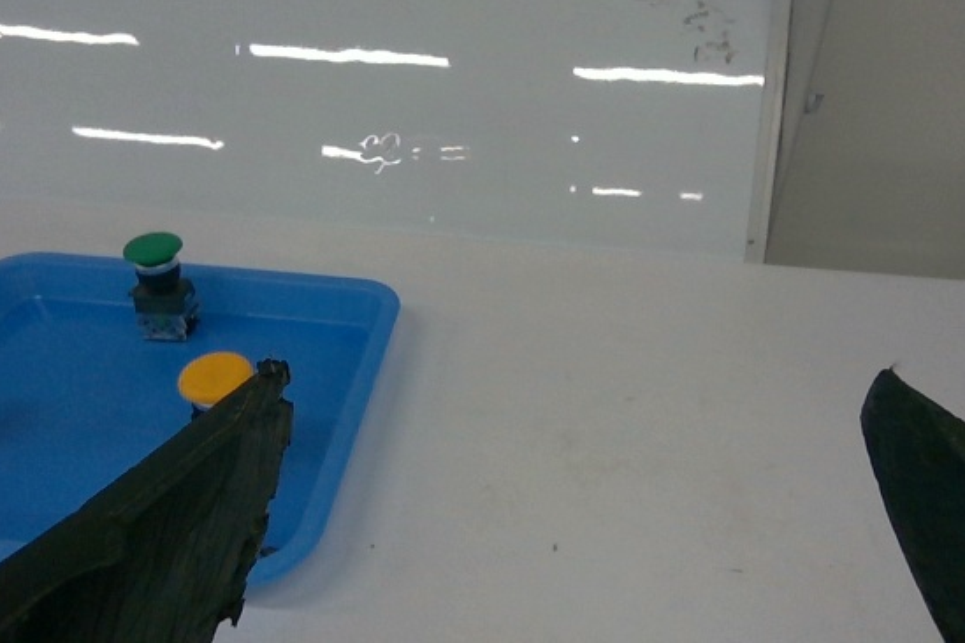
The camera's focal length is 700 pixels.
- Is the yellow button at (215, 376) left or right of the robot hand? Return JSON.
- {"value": "left"}
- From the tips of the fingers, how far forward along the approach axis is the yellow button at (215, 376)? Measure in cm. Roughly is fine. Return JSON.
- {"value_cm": 22}
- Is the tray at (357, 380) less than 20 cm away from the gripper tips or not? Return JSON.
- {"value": false}
